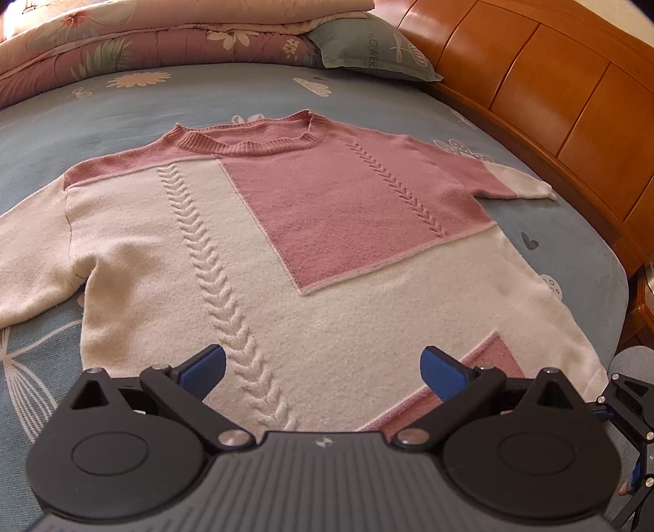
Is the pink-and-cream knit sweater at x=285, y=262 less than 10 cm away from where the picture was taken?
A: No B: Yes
A
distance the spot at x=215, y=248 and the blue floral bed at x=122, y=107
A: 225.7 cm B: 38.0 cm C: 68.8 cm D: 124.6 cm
B
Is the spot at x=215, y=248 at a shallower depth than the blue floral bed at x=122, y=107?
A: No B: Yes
B
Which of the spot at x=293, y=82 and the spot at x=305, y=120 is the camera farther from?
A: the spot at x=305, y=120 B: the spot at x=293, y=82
B
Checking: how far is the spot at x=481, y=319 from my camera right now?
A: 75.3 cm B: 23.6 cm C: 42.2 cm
B
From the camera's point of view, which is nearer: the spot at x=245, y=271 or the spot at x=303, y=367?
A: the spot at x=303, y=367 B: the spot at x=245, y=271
A
